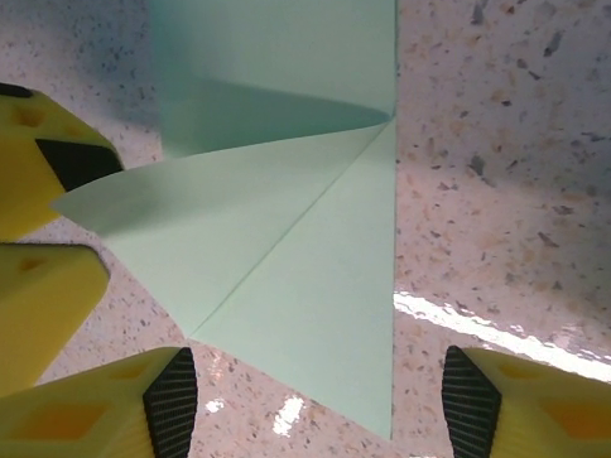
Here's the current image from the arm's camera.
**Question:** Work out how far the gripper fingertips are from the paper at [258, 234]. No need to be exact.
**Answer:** 72 mm

